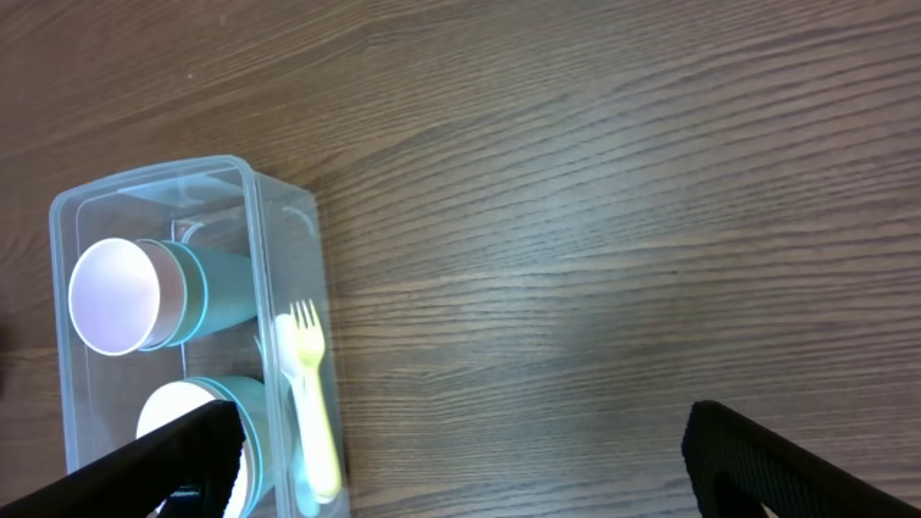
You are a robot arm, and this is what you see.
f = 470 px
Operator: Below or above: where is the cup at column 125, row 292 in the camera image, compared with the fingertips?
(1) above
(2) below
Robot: 1
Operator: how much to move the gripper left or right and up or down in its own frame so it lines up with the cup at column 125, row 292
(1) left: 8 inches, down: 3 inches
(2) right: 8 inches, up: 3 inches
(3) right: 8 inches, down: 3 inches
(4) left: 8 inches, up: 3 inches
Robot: 1
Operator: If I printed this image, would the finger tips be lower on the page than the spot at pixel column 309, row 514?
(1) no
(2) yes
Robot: 1
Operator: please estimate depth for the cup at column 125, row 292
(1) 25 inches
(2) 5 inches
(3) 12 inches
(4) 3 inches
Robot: 3
